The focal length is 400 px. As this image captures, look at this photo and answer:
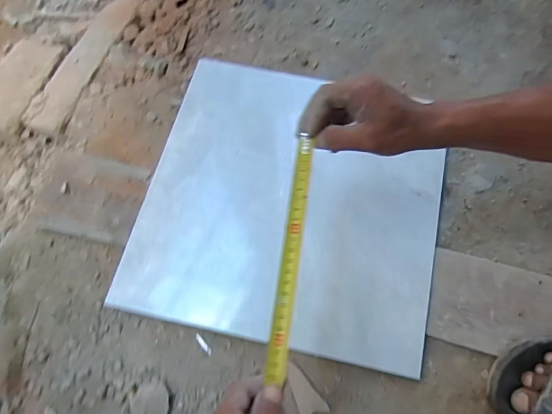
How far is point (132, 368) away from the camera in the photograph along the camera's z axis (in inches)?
19.84

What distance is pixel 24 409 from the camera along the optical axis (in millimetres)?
496

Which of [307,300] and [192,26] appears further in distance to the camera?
[192,26]

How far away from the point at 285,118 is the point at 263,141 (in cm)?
4.8

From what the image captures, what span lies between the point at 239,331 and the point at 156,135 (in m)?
0.334

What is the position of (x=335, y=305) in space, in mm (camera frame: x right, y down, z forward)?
(74, 122, 493)

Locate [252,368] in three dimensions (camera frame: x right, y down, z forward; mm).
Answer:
(-29, 201, 499)

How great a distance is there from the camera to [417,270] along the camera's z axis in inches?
20.25

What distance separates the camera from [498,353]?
481mm

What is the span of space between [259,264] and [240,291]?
43mm

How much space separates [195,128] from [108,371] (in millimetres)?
353

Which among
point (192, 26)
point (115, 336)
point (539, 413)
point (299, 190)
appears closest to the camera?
point (299, 190)

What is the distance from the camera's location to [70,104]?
2.260 ft

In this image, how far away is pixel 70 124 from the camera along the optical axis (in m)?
0.685

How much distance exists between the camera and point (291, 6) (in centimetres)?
70.6

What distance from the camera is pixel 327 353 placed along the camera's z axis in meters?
0.477

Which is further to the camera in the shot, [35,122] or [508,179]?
[35,122]

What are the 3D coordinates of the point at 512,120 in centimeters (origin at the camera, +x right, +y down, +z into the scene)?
(21.5, -7.8, 36.2)

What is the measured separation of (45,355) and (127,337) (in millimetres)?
104

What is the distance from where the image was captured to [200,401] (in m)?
0.489

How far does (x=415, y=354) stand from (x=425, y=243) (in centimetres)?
14.4

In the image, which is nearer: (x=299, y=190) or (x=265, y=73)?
(x=299, y=190)

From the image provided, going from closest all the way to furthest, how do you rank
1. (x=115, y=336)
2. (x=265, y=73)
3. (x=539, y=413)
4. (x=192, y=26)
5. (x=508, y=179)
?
1. (x=539, y=413)
2. (x=115, y=336)
3. (x=508, y=179)
4. (x=265, y=73)
5. (x=192, y=26)
